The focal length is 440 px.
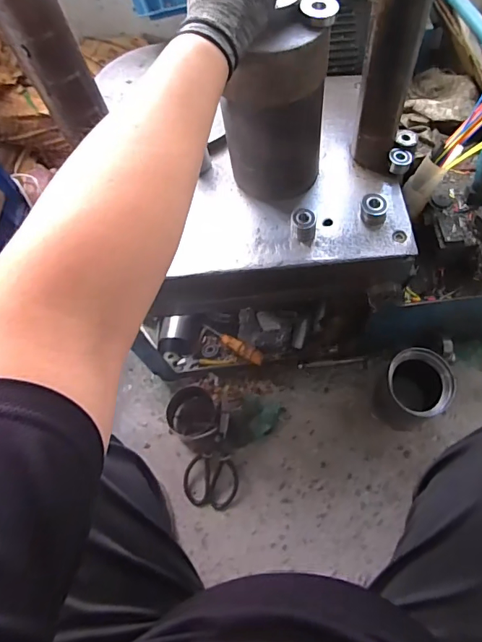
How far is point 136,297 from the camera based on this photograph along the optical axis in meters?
0.30

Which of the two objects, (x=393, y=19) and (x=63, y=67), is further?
(x=63, y=67)

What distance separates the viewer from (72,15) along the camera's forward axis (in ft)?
3.33

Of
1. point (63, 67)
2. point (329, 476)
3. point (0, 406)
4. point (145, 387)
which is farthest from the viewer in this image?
point (145, 387)

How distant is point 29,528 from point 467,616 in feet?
1.31

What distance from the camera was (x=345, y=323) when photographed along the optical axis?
86.2 centimetres

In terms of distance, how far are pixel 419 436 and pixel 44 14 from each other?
3.029ft

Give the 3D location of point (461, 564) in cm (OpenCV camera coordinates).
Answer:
(21.4, 22.6, 44.0)

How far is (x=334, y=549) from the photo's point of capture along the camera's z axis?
875 mm

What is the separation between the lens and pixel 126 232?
281 mm

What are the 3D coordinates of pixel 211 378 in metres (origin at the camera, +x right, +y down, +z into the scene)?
(-0.050, 0.107, 0.995)

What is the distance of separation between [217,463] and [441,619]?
1.756 feet

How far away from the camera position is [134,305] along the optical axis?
30.5 centimetres

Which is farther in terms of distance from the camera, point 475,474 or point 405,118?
point 405,118

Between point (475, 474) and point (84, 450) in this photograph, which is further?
point (475, 474)

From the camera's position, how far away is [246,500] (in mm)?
918

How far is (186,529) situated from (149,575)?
444mm

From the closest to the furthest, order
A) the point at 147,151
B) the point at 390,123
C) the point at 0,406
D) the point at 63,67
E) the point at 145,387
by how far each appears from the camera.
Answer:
1. the point at 0,406
2. the point at 147,151
3. the point at 63,67
4. the point at 390,123
5. the point at 145,387

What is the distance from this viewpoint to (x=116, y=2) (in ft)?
3.32

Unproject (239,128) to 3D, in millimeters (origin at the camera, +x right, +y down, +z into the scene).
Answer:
(0, -239, 517)

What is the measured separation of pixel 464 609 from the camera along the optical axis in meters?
0.43

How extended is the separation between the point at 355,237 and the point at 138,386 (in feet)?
2.02

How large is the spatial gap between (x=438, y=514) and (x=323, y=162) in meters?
0.49
